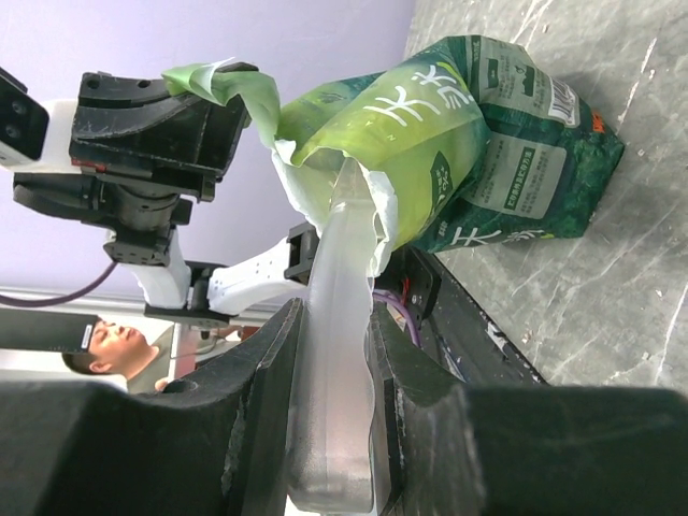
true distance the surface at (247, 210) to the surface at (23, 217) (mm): 368
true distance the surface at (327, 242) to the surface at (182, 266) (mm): 472
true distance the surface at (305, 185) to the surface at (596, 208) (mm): 181
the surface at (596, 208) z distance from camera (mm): 259
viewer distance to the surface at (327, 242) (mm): 156
